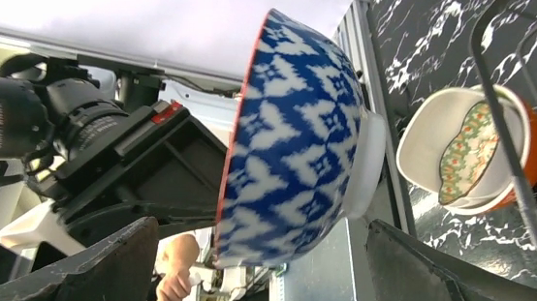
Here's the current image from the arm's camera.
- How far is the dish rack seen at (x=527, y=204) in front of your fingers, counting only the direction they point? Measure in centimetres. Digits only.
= 4.2
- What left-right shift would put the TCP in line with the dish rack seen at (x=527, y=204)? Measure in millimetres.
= right 153
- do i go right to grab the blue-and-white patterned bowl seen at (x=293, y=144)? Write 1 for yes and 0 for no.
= 1
